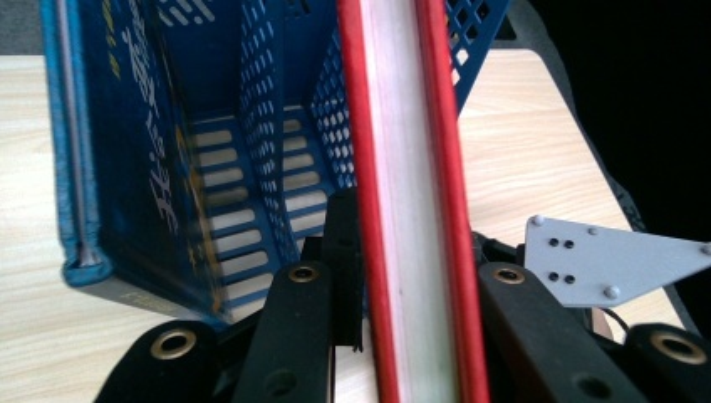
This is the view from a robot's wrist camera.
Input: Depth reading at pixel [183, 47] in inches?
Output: 12.1
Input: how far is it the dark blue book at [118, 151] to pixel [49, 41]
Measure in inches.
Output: 1.1
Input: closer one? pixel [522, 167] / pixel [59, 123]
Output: pixel [59, 123]
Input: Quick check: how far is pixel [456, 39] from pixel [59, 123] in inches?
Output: 11.9
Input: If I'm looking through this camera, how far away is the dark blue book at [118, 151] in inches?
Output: 3.7
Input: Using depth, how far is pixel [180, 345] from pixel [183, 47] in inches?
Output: 12.3
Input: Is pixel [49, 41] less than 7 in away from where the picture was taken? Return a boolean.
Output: True
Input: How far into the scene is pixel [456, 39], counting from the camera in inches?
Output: 12.2
